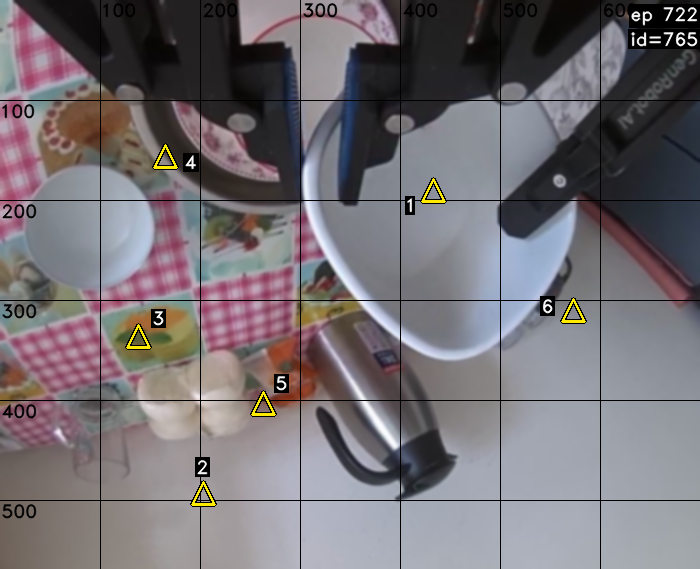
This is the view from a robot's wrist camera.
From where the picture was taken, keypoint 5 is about 603 mm away.
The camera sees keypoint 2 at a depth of 468 mm.
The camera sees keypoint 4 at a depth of 225 mm.
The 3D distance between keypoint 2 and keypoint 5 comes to 194 mm.
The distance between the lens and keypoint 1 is 157 mm.
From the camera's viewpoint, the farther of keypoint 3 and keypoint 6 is keypoint 6.
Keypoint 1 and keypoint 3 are 375 mm apart.
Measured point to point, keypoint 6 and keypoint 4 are 1056 mm apart.
